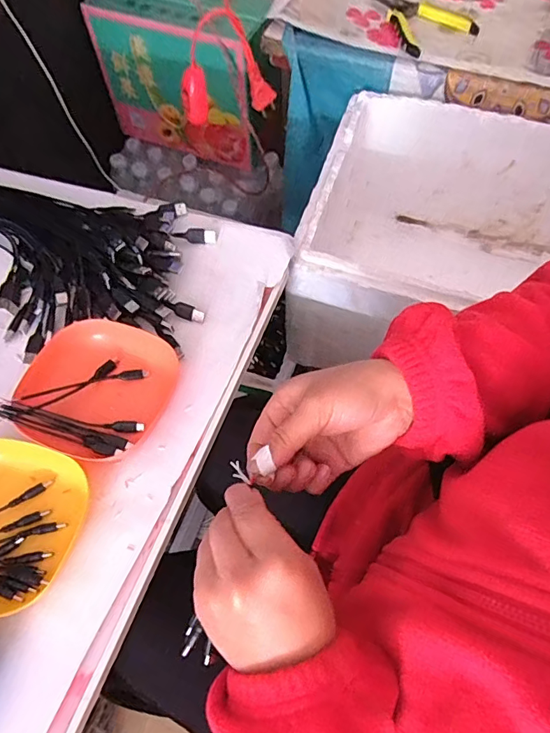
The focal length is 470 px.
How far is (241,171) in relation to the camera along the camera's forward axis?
1.11 meters

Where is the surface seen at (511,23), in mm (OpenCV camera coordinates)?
(347, -491, 768)

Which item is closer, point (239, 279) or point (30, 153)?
point (239, 279)

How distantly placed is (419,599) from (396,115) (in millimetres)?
692

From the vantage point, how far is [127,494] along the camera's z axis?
1.362 feet

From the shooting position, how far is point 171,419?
0.46 m

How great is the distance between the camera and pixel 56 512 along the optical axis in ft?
1.34

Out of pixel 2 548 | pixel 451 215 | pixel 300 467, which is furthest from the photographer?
pixel 451 215

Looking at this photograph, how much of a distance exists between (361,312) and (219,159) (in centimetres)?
65.1

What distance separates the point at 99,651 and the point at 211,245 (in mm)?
429

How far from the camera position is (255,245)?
56.7 cm

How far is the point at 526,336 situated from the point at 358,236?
0.58 meters

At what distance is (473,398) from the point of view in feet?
0.97

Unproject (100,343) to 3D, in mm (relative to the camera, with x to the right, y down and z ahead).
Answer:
(-173, -18, 484)

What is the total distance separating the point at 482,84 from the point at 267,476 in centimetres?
66.7

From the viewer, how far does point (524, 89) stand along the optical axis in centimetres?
69.3

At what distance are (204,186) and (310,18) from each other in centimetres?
39.3

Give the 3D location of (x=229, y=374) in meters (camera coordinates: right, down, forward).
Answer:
(-0.046, 0.011, 0.481)

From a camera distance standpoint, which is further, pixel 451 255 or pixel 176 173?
pixel 176 173

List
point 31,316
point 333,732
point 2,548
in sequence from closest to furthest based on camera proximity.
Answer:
point 333,732 < point 2,548 < point 31,316

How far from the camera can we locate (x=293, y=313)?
2.160 feet

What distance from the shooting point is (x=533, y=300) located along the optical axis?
350 millimetres

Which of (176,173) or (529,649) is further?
(176,173)
